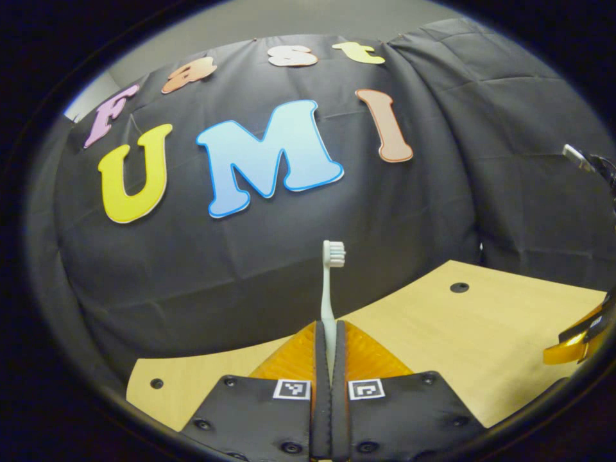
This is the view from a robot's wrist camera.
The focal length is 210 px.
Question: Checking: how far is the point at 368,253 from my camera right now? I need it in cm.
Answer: 60.7 centimetres

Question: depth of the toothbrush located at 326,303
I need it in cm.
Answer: 13.7 centimetres

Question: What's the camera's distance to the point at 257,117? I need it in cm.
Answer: 53.7 centimetres

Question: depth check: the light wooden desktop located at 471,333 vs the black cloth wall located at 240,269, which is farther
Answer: The black cloth wall

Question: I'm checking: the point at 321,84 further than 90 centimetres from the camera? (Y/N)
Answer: N

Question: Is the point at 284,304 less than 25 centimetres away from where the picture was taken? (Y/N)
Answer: N

